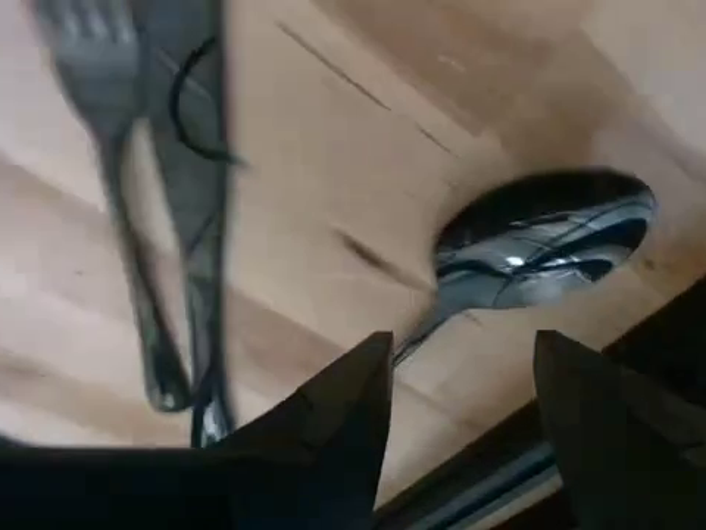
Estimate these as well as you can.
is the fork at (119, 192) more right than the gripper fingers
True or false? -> false
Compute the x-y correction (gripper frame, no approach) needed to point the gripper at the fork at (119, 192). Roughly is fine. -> 10 cm to the left, 3 cm up
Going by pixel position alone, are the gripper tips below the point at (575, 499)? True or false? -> false
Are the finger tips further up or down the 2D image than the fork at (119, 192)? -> down
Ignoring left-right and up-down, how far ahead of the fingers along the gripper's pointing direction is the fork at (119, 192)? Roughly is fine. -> 5 cm
